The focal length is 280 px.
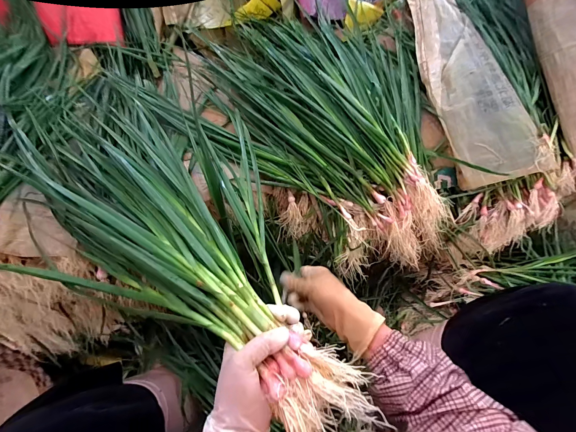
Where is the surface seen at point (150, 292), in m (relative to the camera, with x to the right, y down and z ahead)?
(-0.178, 0.098, 0.364)

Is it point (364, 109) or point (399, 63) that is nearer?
point (364, 109)

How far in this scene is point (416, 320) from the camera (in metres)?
0.731

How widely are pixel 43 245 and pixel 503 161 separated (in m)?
0.845

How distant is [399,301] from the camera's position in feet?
2.504

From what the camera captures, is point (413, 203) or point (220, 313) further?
point (413, 203)

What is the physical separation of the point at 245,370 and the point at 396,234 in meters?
0.376

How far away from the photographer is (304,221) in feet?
1.917

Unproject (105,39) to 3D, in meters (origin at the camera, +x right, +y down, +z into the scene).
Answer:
(-0.430, -0.417, 0.668)

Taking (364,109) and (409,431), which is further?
(364,109)

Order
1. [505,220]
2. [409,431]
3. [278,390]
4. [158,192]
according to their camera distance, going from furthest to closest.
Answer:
[505,220], [158,192], [409,431], [278,390]

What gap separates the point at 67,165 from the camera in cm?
49.5

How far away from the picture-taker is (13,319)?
0.503 metres

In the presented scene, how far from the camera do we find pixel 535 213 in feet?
1.905

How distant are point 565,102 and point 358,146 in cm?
48.4

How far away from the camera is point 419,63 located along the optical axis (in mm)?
613

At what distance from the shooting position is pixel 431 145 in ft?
2.044

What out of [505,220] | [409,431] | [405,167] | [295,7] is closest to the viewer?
[409,431]

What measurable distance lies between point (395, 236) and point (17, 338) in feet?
2.416

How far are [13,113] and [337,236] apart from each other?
0.629 meters

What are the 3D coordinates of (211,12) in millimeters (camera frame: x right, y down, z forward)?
(-212, -566, 787)

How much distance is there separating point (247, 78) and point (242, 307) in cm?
50.5

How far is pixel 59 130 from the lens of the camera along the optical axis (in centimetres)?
51.8
